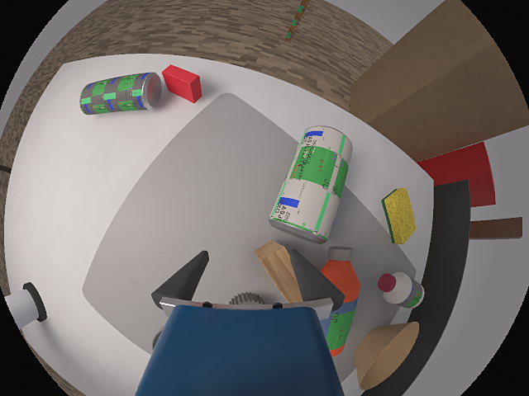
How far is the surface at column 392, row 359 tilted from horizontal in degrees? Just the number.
62
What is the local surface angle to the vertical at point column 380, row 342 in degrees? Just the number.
27
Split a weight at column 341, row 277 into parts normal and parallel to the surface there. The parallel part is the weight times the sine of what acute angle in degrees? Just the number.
41
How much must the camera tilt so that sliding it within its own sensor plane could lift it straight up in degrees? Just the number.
76
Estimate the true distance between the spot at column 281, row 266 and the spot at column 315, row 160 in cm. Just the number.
10.8
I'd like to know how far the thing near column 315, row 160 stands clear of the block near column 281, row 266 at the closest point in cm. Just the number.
1.5
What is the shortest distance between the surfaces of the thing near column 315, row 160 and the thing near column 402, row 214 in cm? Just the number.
11.6
